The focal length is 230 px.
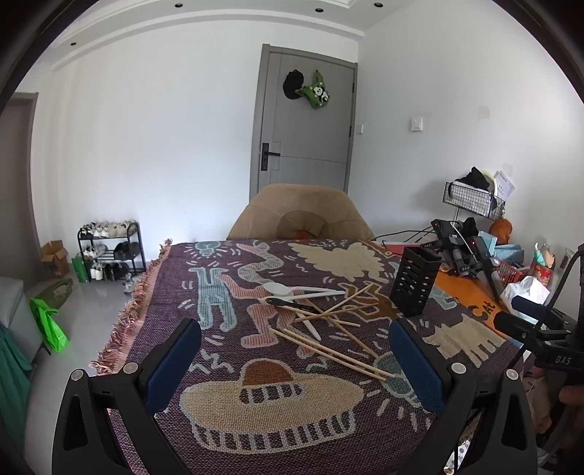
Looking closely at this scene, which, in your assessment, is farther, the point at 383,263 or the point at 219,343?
the point at 383,263

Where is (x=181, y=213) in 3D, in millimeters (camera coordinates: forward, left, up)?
(1719, 951, 345)

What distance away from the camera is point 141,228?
5.456ft

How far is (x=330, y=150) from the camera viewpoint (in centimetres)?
181.1

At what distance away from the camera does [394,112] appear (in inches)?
47.40

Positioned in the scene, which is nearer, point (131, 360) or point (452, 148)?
point (131, 360)

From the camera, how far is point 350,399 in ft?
0.77

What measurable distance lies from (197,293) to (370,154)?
1.64m

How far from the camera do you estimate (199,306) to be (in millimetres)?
383

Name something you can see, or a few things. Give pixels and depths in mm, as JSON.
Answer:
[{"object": "white spoon", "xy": [281, 289], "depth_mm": 437}, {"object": "patterned blanket", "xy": [234, 380], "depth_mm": 251}]

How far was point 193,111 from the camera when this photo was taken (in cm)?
139.2

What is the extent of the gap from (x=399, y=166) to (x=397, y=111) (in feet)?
1.33

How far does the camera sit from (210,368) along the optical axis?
0.26m

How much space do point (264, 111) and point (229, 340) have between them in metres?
1.77

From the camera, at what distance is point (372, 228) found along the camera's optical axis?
1.63m

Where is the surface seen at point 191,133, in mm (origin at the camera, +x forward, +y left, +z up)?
(1467, 817, 962)

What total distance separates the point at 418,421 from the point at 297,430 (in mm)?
154

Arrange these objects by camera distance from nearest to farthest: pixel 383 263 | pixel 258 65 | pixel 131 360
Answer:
pixel 131 360 → pixel 383 263 → pixel 258 65
